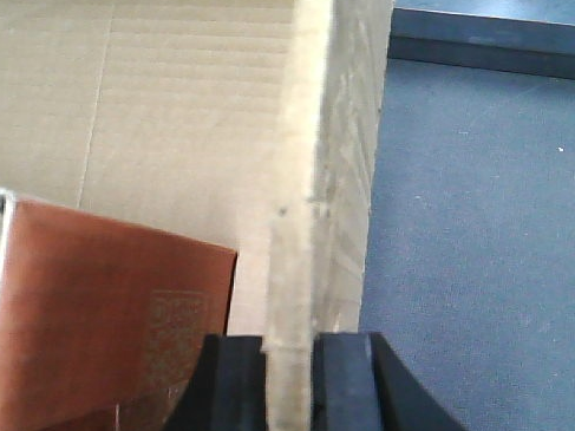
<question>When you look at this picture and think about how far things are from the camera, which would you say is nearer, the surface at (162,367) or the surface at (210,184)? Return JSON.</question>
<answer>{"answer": "surface at (162,367)"}</answer>
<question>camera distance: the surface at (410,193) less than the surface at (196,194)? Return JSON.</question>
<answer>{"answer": false}</answer>
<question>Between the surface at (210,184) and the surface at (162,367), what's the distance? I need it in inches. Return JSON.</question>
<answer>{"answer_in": 4.9}</answer>
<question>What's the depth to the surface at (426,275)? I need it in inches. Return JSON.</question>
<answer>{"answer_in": 22.5}</answer>
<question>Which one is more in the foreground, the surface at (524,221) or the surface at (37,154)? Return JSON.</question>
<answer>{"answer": "surface at (37,154)"}</answer>
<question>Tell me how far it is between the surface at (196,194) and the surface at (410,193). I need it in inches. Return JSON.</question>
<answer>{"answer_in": 14.7}</answer>
